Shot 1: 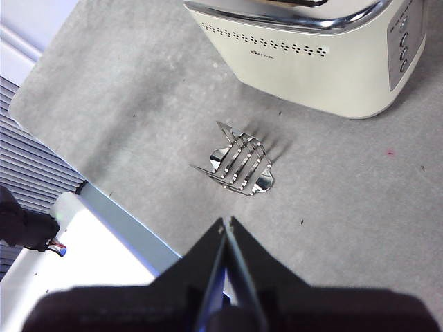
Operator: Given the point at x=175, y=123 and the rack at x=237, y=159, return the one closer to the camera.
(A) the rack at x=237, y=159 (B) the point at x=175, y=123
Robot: (A) the rack at x=237, y=159
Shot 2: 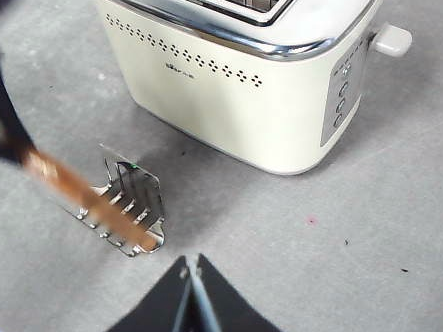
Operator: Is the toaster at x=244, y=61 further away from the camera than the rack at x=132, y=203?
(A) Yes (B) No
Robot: (B) No
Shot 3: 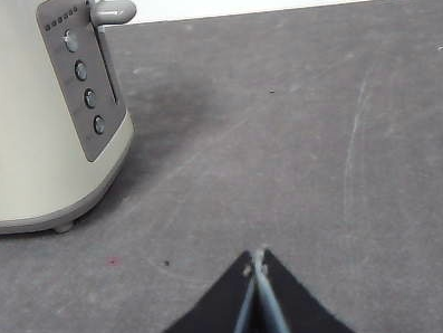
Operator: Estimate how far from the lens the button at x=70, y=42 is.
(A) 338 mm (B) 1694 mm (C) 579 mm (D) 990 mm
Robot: (A) 338 mm
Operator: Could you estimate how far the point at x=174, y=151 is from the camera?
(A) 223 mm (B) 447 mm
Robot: (B) 447 mm
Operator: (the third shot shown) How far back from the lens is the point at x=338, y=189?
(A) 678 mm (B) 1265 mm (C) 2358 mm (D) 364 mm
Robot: (D) 364 mm
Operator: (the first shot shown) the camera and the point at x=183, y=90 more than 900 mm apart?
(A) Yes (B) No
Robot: (B) No
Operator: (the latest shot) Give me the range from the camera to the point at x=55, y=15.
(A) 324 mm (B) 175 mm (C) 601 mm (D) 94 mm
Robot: (A) 324 mm
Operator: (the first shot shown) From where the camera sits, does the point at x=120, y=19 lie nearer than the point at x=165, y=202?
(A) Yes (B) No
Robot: (B) No
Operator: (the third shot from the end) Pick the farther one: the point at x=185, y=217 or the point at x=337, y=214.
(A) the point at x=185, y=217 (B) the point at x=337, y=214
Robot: (A) the point at x=185, y=217
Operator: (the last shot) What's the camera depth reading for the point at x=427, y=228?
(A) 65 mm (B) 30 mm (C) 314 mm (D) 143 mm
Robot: (C) 314 mm
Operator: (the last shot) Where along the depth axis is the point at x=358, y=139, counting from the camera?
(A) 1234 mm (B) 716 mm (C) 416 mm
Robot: (C) 416 mm
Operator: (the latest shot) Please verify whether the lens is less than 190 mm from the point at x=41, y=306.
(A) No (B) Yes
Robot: (A) No
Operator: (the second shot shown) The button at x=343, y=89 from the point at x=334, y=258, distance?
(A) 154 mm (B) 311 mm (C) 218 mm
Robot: (A) 154 mm
